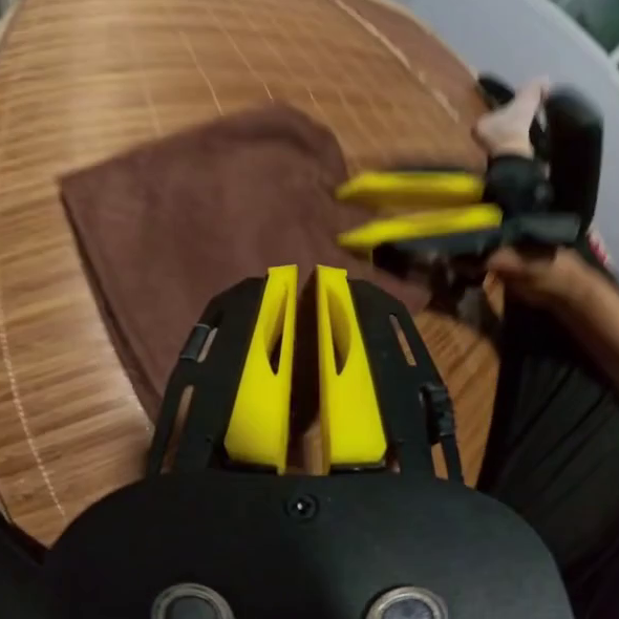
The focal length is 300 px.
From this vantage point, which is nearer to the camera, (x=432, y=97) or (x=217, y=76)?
(x=217, y=76)

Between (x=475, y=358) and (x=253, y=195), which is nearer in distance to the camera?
(x=253, y=195)

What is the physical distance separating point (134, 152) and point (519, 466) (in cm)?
47.8

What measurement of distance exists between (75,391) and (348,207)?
0.867 ft

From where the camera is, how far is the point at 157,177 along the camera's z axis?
0.190 meters

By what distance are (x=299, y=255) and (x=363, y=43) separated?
659 millimetres

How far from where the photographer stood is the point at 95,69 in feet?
0.671

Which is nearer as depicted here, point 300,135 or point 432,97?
point 300,135

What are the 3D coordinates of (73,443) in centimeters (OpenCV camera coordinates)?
(-14.0, 8.6, 13.6)

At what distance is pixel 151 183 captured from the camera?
187 millimetres

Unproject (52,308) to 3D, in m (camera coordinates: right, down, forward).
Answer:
(-0.166, 0.005, 0.149)

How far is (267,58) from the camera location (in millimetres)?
334

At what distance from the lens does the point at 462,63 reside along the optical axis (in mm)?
981

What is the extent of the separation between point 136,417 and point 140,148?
19.8 cm

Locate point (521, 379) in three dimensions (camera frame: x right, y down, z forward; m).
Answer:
(0.267, 0.094, 0.317)

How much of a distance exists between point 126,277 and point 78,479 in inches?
5.23

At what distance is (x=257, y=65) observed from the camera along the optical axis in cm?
31.9

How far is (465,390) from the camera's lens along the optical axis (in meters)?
0.290

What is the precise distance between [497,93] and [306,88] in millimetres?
931

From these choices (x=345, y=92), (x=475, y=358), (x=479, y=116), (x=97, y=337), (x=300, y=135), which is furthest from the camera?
(x=479, y=116)

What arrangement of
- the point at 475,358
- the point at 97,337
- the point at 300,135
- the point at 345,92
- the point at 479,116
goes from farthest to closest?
the point at 479,116, the point at 345,92, the point at 475,358, the point at 300,135, the point at 97,337

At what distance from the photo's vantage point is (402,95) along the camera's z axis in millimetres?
470

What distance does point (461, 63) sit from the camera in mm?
959
